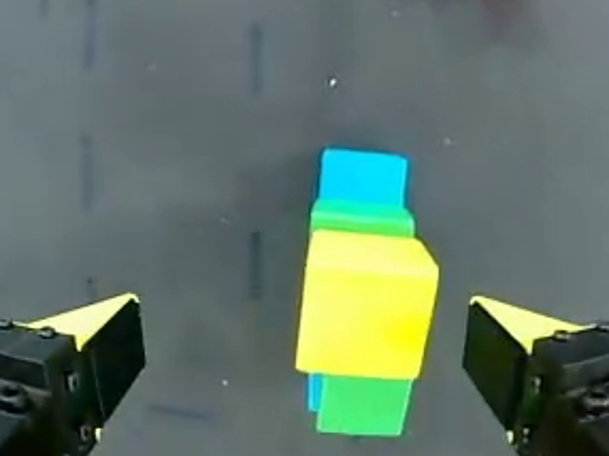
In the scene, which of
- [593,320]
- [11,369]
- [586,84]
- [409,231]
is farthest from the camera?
[593,320]

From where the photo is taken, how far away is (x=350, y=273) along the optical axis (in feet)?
0.339

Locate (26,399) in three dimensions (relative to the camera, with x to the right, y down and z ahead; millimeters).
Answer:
(-46, 32, 62)

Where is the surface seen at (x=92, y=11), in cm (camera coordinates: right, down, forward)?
(-10.3, -10.0, 18.0)

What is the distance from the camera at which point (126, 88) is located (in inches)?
7.31

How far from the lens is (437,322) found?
7.64 inches

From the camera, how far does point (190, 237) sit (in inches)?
7.73

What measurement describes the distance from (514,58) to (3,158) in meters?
0.257

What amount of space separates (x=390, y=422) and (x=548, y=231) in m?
0.109

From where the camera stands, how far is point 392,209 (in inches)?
5.69

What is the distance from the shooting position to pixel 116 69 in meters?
0.184

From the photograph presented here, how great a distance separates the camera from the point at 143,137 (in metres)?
0.190

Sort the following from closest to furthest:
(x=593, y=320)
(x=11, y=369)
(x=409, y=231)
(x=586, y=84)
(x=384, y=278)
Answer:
(x=11, y=369) → (x=384, y=278) → (x=409, y=231) → (x=586, y=84) → (x=593, y=320)

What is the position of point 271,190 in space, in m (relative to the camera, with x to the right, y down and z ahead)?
(-0.014, -0.016, 0.189)

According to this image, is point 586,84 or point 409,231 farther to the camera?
point 586,84

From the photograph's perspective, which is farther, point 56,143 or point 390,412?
point 56,143

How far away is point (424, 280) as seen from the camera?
0.337ft

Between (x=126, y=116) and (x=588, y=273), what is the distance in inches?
9.02

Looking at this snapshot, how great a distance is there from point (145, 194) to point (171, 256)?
0.099 feet

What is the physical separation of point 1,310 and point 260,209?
0.172 m

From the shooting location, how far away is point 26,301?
0.702ft

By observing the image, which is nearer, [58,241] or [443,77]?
[443,77]

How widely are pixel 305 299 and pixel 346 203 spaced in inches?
2.14
